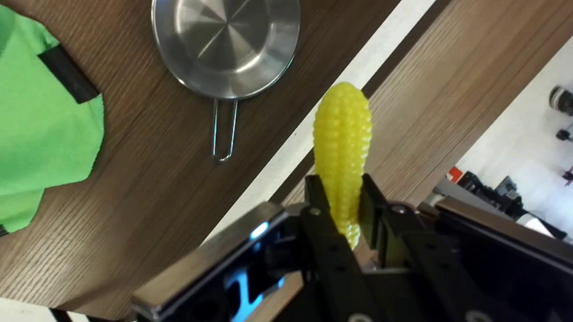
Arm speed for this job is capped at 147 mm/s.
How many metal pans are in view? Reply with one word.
One
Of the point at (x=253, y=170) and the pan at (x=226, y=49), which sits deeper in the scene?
point at (x=253, y=170)
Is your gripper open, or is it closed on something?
Closed on something
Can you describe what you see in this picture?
A black gripper is holding a yellow toy corn cob above a dark wood-grain surface, with a metal pan and a green cloth nearby.
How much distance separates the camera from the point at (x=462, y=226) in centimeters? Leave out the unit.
11.6
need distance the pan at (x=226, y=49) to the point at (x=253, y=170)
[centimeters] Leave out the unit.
14.3
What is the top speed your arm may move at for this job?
147 mm/s
